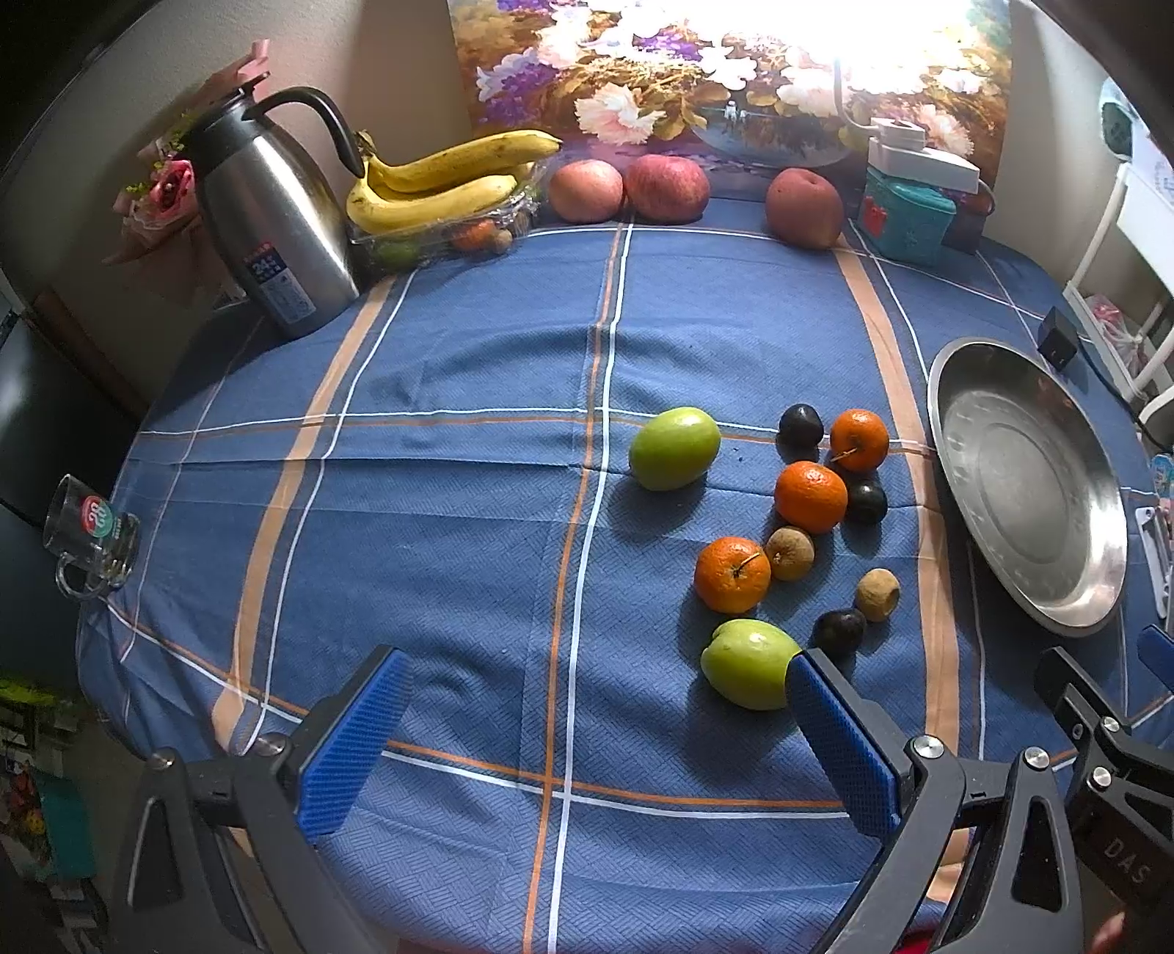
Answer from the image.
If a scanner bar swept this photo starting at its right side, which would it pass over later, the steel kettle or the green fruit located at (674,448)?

the steel kettle

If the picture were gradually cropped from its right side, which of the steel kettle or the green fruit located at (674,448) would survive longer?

the steel kettle

